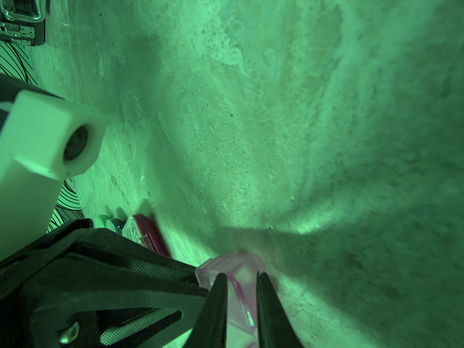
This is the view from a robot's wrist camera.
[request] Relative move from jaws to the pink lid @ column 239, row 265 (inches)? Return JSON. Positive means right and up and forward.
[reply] {"right_in": 0.0, "up_in": 0.0, "forward_in": 0.4}
